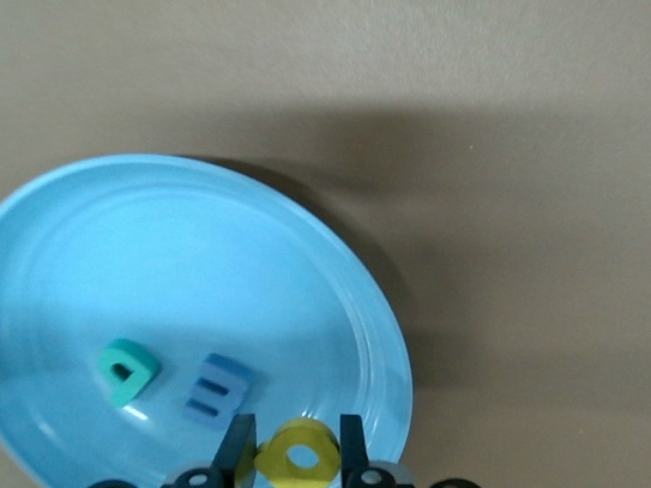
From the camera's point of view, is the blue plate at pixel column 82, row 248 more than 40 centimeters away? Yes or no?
No

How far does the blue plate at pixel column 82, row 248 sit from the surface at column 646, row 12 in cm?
22.7 centimeters

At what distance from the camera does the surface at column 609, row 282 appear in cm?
18.5 centimeters

